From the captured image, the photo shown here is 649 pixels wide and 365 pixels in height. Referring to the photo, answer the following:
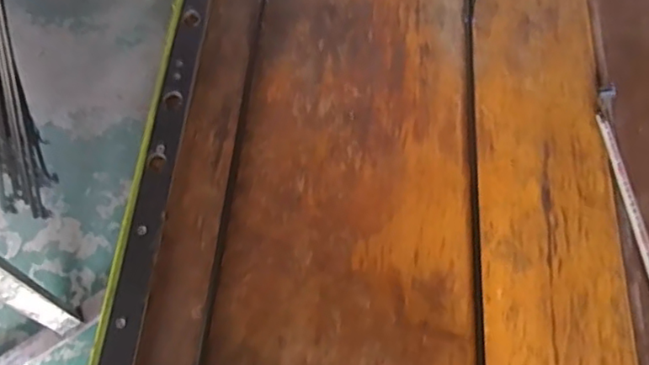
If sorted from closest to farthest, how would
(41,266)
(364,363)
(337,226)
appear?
(364,363), (337,226), (41,266)

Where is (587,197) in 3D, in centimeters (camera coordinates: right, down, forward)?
(35.1, 2.0, 81.9)

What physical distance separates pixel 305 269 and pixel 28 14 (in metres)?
1.503

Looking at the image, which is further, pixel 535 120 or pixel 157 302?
pixel 535 120

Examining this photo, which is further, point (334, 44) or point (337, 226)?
point (334, 44)

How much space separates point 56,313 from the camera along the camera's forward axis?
3.953ft

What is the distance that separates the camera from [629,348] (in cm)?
73.5

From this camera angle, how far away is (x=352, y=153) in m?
0.821

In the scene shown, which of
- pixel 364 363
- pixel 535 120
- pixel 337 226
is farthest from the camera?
pixel 535 120

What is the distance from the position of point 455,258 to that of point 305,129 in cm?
26.8

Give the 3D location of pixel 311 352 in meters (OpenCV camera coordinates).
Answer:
(-0.018, 0.202, 0.698)

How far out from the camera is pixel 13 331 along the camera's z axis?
4.552 feet

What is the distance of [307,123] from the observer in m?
0.837

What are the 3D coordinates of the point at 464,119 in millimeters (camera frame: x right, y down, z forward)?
(196, -89, 855)

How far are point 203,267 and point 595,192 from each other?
0.533 meters

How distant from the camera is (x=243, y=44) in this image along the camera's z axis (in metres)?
0.879

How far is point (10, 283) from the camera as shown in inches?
38.33

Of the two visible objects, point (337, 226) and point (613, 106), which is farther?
point (613, 106)

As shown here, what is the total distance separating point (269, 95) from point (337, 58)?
0.123m

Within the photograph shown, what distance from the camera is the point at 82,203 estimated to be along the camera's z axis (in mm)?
1577

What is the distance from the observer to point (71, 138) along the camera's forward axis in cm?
167.7

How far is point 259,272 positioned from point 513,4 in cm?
59.6

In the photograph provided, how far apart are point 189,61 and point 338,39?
0.751 ft
